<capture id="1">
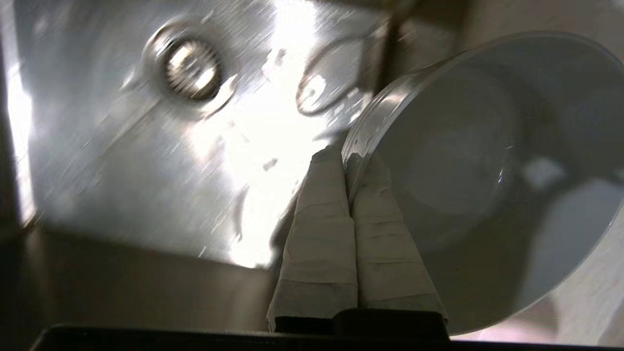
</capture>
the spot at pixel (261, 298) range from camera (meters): 0.438
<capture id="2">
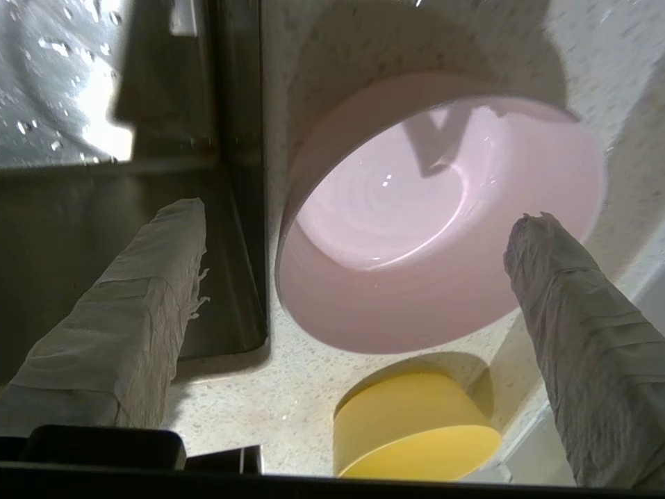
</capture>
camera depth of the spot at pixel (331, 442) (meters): 0.358
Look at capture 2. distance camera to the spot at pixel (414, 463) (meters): 0.361
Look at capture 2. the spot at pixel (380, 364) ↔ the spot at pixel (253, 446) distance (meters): 0.120
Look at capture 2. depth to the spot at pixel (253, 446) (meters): 0.334
